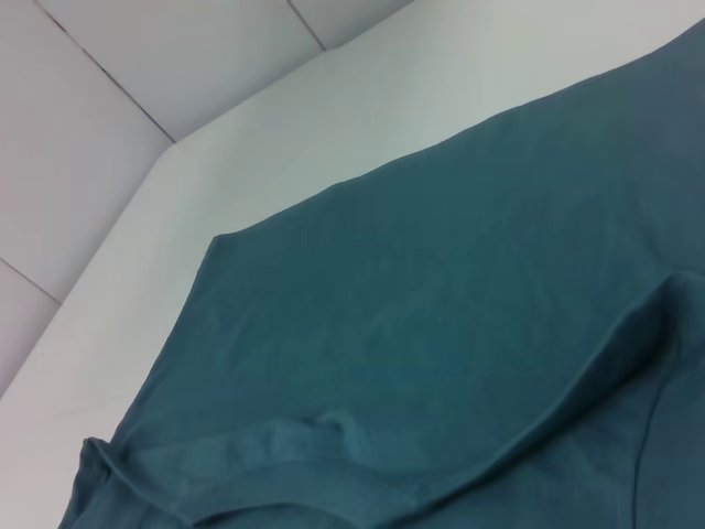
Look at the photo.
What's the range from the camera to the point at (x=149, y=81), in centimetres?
roughly 112.1 cm

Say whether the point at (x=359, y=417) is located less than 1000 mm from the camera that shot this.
yes

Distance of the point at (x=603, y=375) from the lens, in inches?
roughly 12.2 in

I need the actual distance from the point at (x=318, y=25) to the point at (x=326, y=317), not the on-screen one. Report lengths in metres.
roughly 0.595 m

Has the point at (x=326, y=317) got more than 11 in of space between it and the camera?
yes

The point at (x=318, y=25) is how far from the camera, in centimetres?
roughly 96.5 cm

